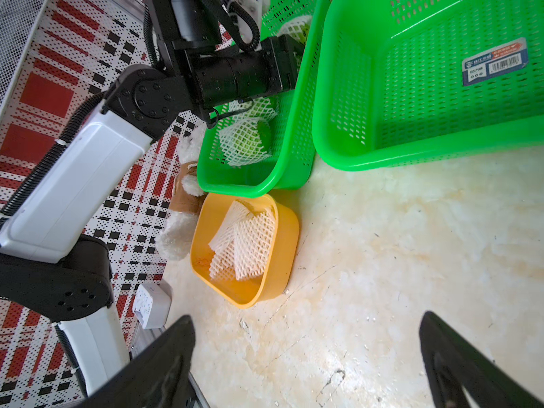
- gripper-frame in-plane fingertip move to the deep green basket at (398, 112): 127 mm to the right / 49 mm up
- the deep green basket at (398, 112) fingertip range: 297 mm
